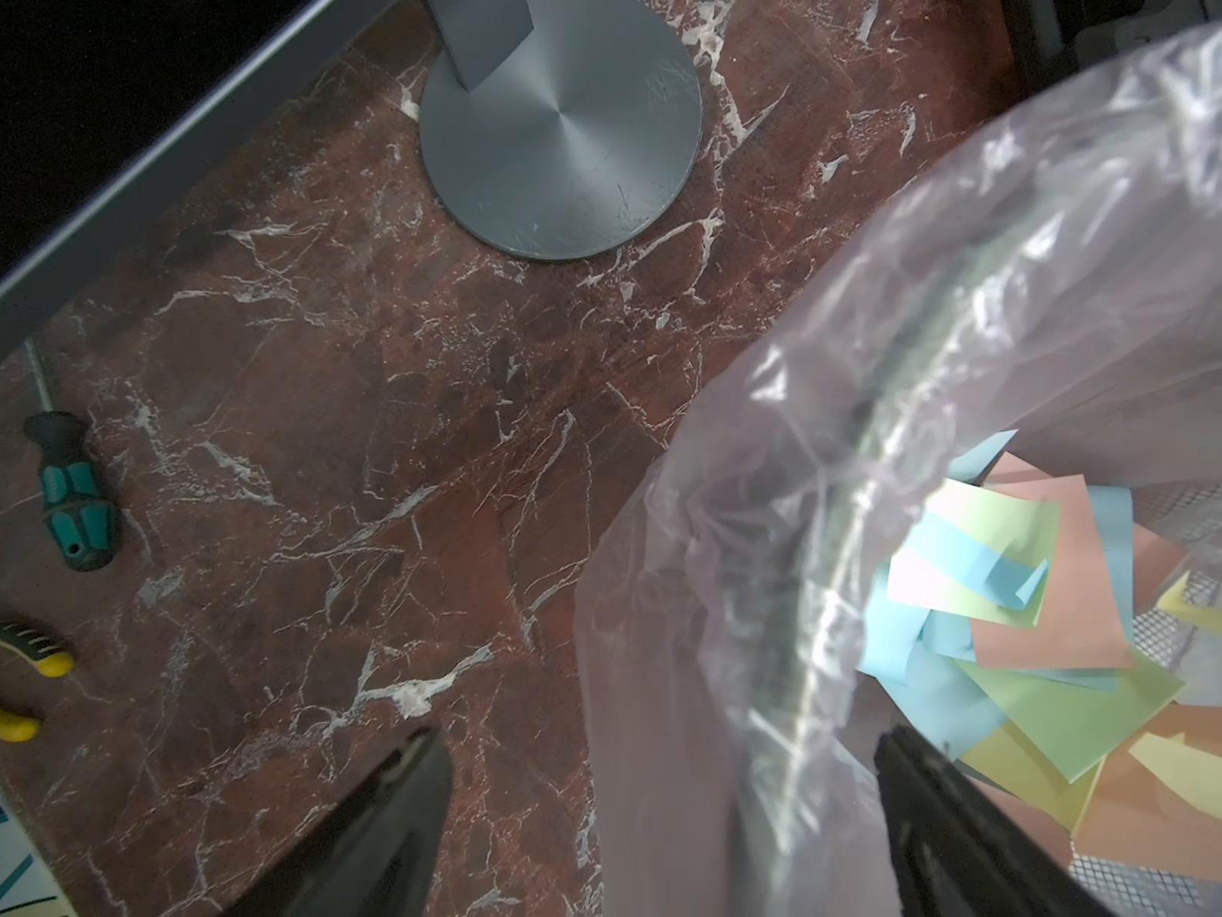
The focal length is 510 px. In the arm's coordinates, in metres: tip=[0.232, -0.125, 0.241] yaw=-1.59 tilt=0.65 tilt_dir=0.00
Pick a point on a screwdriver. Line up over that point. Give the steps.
Screwdriver: pixel (72, 499)
Spot straight below the gripper: (667, 612)
Gap right in the picture ≈ -0.367 m
Gap up in the picture ≈ 0.066 m
Picture right, in the arm's axes = (cos(yaw), sin(yaw)) = (cos(-1.59), sin(-1.59)) = (-0.019, -1.000)
Picture up, in the arm's axes = (-sin(yaw), cos(yaw)) = (1.000, -0.019)
Move = gap right × picture right + gap up × picture up = -0.367 × (-0.019, -1.000) + 0.066 × (1.000, -0.019) = (0.073, 0.366) m
New position = tip + move = (0.232, -0.125) + (0.073, 0.366) = (0.305, 0.241) m
Distance to move = √(0.073² + 0.366²) = 0.373 m
Lined up before moving (within 0.02 m)? 0.373 ≥ 0.02, so no
